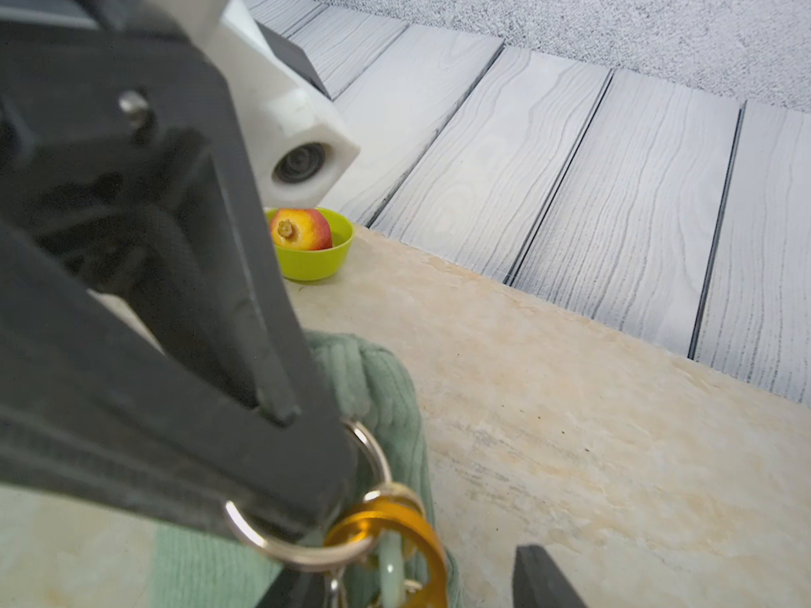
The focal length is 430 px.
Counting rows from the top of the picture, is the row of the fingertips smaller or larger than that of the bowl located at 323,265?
larger
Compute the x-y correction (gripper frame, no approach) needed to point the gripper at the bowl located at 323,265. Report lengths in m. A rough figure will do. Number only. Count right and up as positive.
(-0.10, -0.08)
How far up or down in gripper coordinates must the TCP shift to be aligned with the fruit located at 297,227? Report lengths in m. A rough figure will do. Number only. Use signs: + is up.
-0.04
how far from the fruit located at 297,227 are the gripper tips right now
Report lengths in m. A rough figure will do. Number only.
0.38
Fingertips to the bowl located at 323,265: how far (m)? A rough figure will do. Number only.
0.37
